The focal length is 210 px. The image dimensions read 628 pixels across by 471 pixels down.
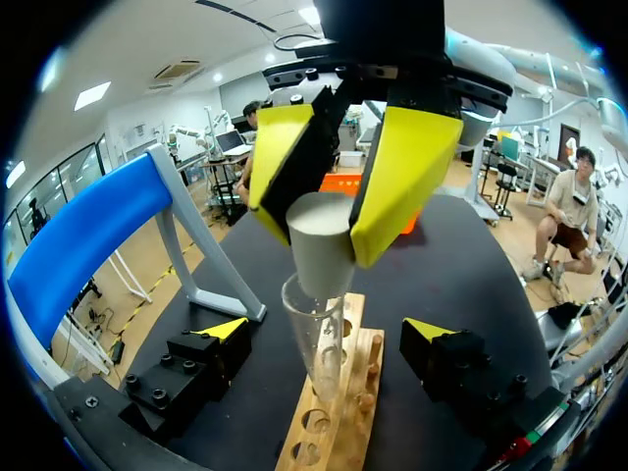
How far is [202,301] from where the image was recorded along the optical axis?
0.311 meters

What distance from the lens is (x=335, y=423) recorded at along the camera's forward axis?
157 millimetres

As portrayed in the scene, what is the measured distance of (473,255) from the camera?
1.175ft

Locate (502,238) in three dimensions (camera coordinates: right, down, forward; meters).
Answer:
(1.815, -0.066, 1.530)

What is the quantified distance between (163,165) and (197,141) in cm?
265.4

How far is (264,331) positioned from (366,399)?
0.569 feet

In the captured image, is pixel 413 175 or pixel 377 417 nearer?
pixel 413 175

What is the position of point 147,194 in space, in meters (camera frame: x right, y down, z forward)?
(-0.180, -0.052, 0.152)

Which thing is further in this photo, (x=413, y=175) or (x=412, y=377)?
(x=412, y=377)

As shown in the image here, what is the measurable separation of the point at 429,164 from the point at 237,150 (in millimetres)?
2202

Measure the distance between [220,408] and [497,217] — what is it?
8.292ft

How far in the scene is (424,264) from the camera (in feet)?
1.174

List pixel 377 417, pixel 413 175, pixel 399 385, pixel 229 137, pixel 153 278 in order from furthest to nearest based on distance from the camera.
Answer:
pixel 229 137 → pixel 153 278 → pixel 399 385 → pixel 377 417 → pixel 413 175

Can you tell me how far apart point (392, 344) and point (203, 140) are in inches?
110.17

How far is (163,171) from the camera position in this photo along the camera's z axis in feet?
0.541

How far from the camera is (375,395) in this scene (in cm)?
17.8

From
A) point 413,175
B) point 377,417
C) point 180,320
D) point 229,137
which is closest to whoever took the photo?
point 413,175

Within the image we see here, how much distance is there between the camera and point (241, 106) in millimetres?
4514

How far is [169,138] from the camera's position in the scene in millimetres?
1785

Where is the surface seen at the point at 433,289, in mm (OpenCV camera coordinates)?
(182, 74, 308)

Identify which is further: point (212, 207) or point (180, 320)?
point (212, 207)

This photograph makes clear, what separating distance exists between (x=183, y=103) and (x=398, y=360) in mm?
5949

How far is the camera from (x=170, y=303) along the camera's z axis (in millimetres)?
320
